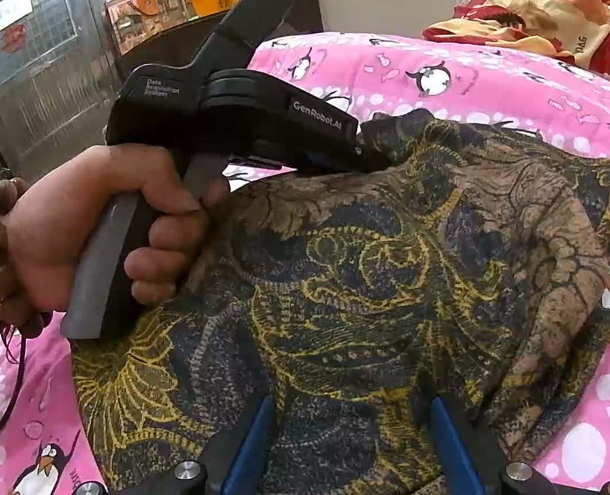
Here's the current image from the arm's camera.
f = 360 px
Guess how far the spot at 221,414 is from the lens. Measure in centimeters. The depth of the spot at 221,414 is 10.8 cm.
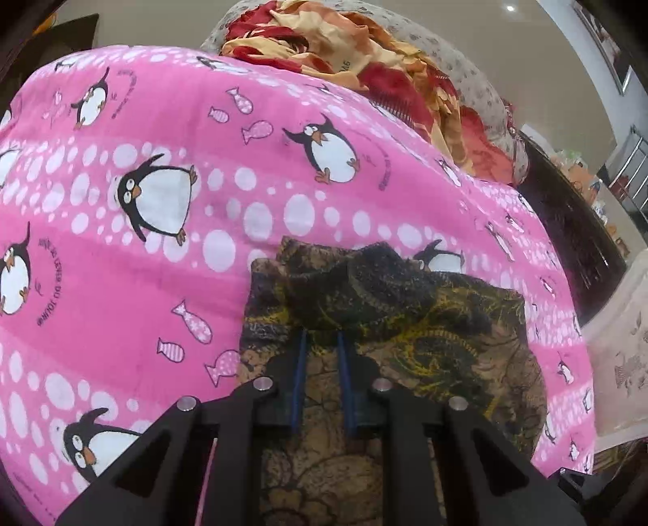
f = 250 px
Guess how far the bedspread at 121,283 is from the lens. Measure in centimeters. The depth of the bedspread at 121,283 is 9.3 cm.
